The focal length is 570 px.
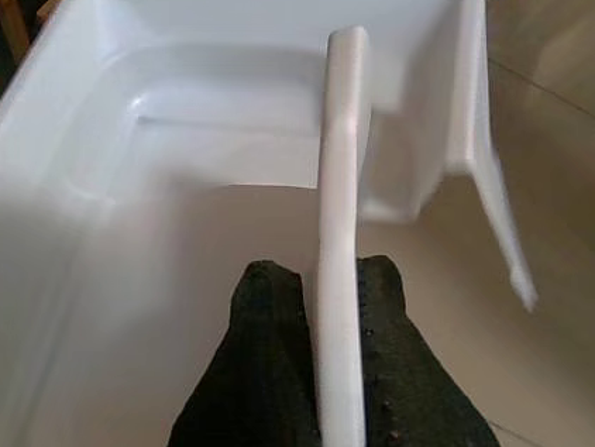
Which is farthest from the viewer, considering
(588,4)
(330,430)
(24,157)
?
(588,4)

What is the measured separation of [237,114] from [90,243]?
64 mm

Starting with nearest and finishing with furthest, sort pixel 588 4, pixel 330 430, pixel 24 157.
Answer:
pixel 330 430 → pixel 24 157 → pixel 588 4

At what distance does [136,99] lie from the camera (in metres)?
0.19

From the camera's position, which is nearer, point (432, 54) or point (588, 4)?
point (432, 54)

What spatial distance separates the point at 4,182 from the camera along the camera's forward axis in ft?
0.51

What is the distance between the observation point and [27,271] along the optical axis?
15.9 centimetres

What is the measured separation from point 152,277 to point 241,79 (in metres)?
0.07

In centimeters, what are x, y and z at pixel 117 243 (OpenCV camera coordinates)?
(-5.7, 0.6, 17.7)

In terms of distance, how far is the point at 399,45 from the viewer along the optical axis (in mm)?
170

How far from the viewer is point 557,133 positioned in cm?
86.7

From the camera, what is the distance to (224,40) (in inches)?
7.28

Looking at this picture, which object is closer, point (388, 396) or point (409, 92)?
point (388, 396)

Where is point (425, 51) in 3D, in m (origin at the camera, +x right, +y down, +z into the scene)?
(0.036, -0.049, 0.166)

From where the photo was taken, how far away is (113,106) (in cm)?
18.5

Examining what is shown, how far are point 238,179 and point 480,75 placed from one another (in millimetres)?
80

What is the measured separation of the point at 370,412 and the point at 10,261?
130 millimetres

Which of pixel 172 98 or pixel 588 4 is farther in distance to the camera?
pixel 588 4

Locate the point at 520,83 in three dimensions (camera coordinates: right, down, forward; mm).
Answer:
(336, -210, 881)

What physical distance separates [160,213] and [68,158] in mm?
32

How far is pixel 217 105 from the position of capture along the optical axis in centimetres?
19.6

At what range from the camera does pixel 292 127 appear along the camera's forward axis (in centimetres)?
19.3

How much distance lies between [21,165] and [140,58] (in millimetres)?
54
